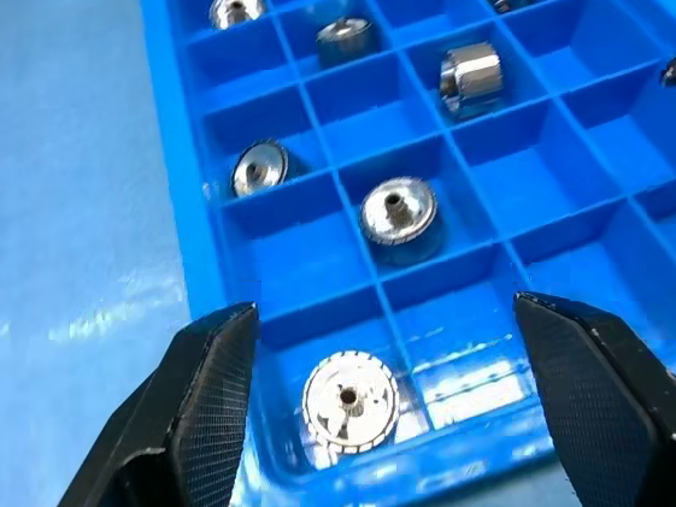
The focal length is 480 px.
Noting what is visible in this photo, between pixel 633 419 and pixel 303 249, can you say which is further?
pixel 303 249

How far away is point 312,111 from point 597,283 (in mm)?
150

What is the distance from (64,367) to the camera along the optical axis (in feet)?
0.74

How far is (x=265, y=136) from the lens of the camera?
0.815 ft

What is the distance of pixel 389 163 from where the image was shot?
20.9cm

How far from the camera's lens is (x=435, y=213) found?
19.7 cm

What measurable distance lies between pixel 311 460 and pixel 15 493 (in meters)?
0.13

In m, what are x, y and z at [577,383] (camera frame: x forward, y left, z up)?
(0.078, -0.040, -0.022)

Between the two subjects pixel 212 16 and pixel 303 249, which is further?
pixel 212 16

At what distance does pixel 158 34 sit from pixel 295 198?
0.11m

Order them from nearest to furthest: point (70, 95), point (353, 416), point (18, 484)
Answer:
point (353, 416) → point (18, 484) → point (70, 95)

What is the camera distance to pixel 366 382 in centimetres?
17.1

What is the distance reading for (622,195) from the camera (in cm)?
17.8

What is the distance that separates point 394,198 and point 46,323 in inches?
7.25

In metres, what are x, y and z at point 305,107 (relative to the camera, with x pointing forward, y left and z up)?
(0.240, 0.017, 0.074)

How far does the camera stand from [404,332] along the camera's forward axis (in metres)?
0.20

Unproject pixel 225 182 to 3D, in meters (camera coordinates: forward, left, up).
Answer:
(0.230, 0.055, 0.034)

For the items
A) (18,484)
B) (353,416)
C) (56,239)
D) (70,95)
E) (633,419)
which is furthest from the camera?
(70,95)

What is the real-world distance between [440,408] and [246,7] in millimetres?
238

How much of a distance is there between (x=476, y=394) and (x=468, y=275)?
47 mm

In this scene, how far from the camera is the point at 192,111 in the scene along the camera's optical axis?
0.722 feet

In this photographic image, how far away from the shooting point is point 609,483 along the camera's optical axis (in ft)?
0.23

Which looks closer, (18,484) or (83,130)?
(18,484)
